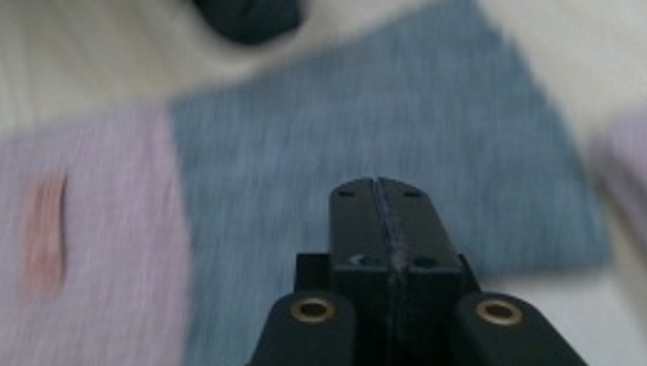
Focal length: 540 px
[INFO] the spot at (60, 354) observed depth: 13 cm
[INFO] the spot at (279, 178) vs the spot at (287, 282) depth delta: 3 cm
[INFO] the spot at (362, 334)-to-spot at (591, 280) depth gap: 6 cm
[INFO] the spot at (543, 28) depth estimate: 17 cm
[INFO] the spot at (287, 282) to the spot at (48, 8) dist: 14 cm
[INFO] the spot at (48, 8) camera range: 19 cm
